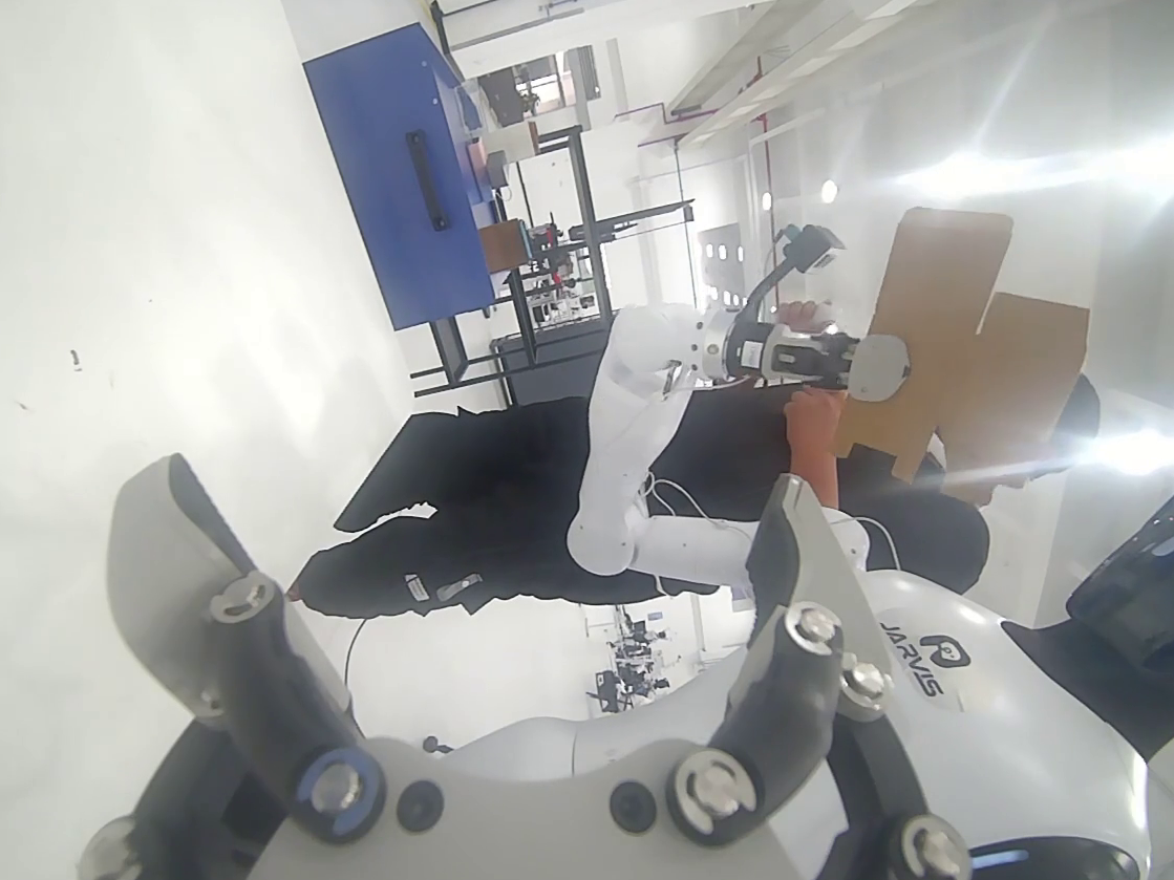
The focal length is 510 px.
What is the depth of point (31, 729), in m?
0.20
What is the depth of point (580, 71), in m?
6.21
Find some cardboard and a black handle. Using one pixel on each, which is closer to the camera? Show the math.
Cardboard: pixel (994, 391), depth: about 39.7 cm
Black handle: pixel (414, 137), depth: about 73.3 cm
Compare the depths: 39.7 < 73.3
Answer: cardboard
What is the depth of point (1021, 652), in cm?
38.2
